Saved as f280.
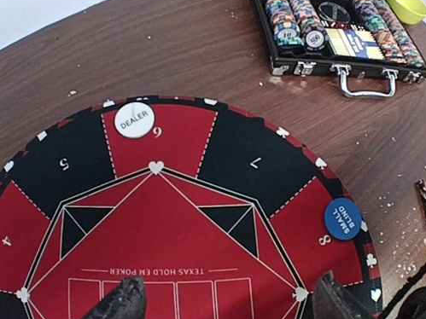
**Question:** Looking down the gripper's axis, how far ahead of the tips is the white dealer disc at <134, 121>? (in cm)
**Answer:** 24.0

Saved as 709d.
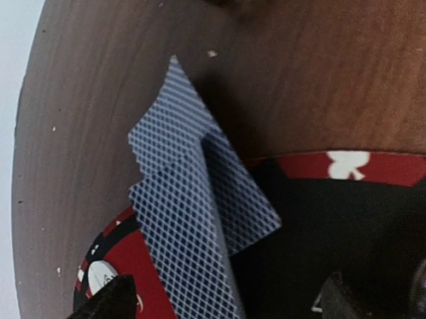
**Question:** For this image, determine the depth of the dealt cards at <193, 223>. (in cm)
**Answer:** 11.4

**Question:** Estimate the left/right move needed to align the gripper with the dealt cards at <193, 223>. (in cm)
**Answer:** left by 1.5

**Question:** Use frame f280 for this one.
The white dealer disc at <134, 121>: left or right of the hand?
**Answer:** left

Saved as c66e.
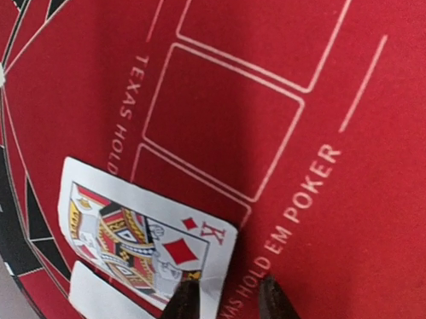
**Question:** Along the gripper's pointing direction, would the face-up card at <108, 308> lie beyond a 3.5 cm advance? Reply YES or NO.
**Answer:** NO

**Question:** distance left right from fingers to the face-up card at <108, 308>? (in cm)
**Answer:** left by 6.9

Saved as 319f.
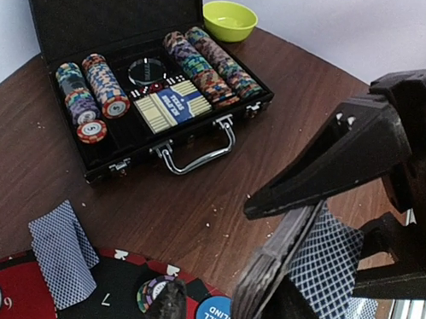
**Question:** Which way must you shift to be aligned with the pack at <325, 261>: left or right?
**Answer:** right

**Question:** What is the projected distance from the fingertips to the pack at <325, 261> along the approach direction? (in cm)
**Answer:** 1.7

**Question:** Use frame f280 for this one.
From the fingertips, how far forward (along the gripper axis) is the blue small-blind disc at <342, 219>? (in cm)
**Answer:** 17.5

